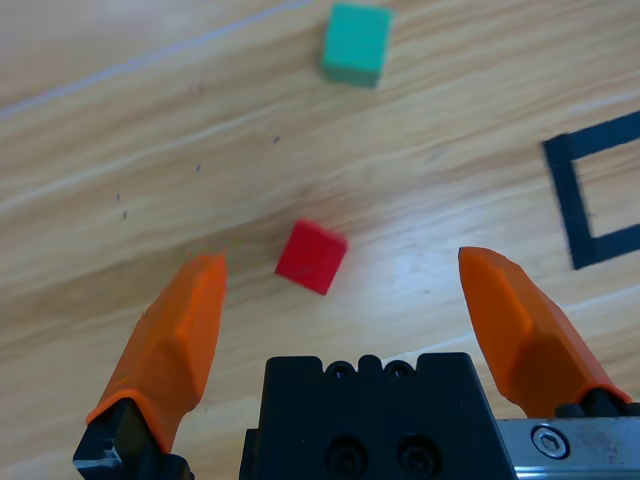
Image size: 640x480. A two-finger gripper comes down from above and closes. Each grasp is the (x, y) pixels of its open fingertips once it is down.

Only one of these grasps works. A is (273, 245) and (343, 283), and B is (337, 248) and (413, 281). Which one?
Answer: A

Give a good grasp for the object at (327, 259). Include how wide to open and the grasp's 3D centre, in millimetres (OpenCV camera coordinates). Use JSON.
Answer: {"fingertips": [[277, 235], [350, 269]], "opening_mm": 62, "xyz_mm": [-4, 7, 299]}

